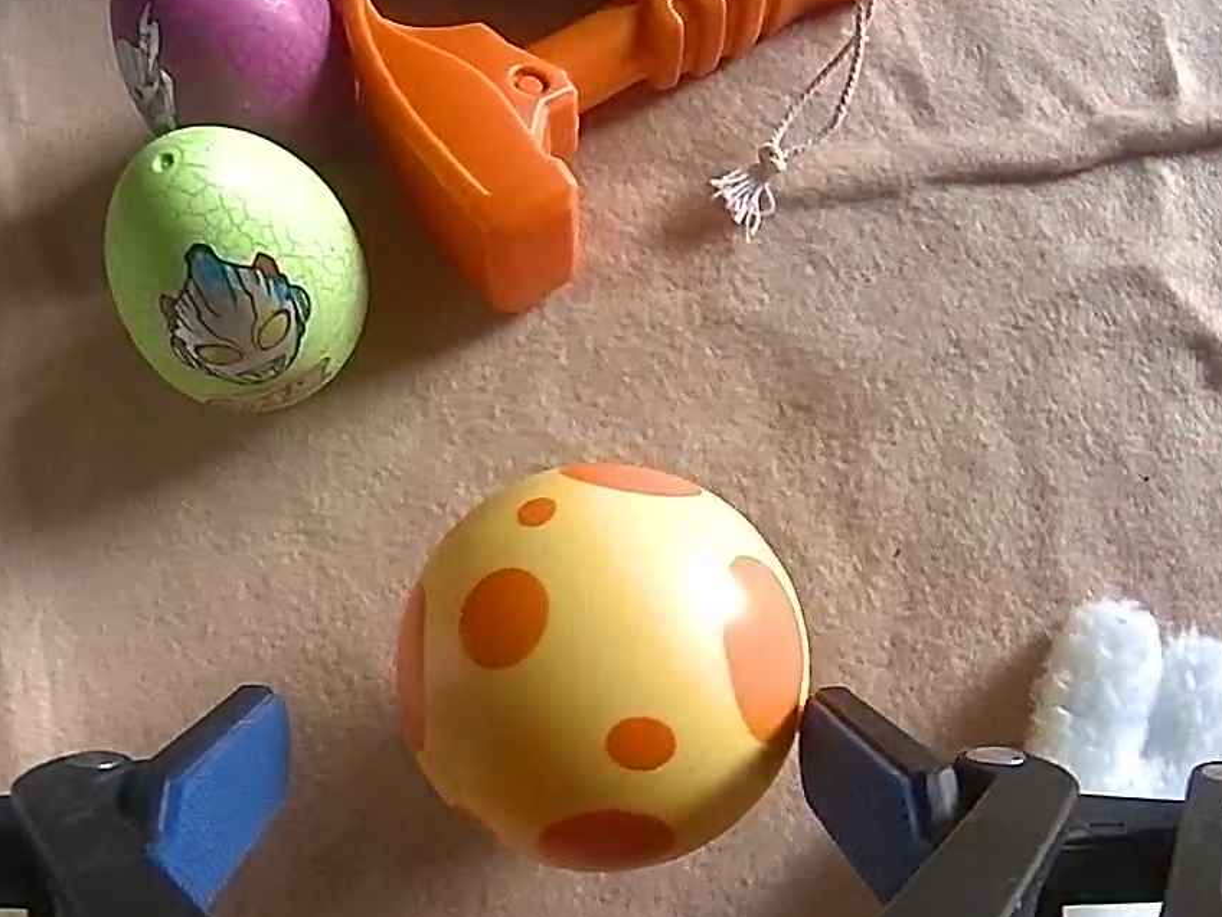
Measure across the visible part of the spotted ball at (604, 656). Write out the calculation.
True size ≈ 5.6 cm
Opposite edges: (540, 861), (663, 472)
Size in the image = √((663 - 540)² + (861 - 472)²) = 408 px
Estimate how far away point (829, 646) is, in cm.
20.4
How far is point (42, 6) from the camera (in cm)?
26.6
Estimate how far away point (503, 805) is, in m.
0.138
